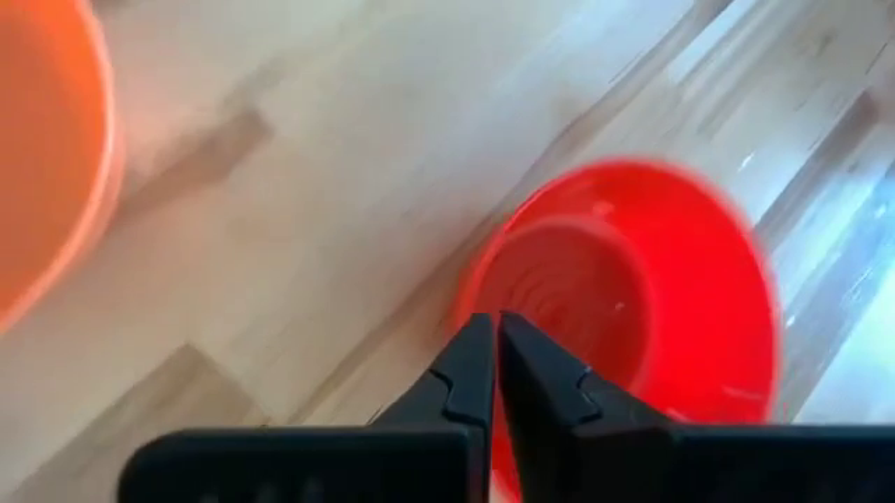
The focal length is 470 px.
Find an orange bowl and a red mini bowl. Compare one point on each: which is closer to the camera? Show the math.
Orange bowl: pixel (60, 155), depth ≈ 13.0 cm
Red mini bowl: pixel (625, 239), depth ≈ 18.6 cm
Comparison: 13.0 < 18.6
Closer to the camera: orange bowl
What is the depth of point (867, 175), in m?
0.253
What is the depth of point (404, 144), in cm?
16.5
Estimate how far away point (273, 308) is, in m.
0.149
